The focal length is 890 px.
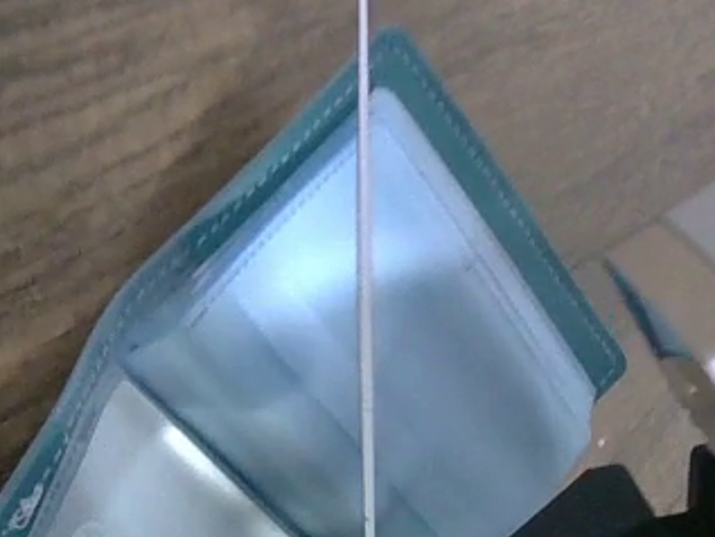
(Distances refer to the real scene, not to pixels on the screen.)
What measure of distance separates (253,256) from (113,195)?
0.091 feet

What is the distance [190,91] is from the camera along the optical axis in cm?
16.7

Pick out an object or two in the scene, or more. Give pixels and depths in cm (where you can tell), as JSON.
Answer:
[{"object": "teal card holder", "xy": [470, 323], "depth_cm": 18.1}, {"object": "thin card", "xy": [364, 256]}]

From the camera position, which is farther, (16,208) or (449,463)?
(449,463)

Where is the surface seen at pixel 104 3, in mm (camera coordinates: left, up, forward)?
(44, 46, 156)

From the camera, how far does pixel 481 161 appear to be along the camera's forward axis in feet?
0.60

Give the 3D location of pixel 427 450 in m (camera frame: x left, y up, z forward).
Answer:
(-0.014, -0.037, 0.178)

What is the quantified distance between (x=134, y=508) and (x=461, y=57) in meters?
0.14

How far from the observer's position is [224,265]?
5.85 inches

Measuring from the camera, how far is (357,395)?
0.17 metres

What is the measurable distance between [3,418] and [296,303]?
0.05 metres

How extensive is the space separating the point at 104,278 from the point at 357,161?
0.159 feet

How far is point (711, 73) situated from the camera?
0.32 metres

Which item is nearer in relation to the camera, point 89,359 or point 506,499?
point 89,359

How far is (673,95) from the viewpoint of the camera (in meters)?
0.30

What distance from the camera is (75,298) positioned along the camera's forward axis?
149 millimetres

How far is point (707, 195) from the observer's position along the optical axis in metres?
0.12
